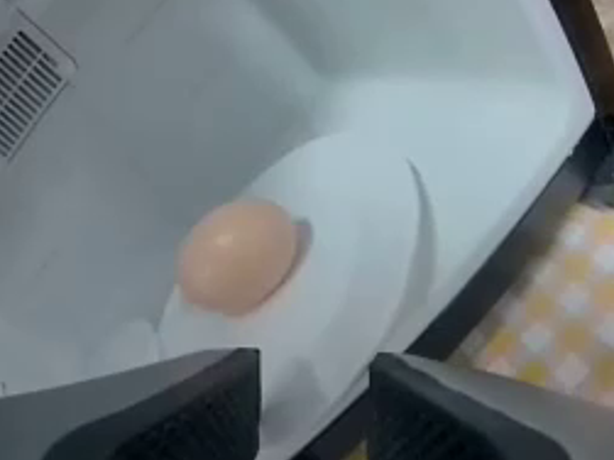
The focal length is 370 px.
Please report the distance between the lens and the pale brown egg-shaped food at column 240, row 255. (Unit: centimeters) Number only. 14.0
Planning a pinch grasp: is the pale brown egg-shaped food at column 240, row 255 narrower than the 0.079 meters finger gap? yes
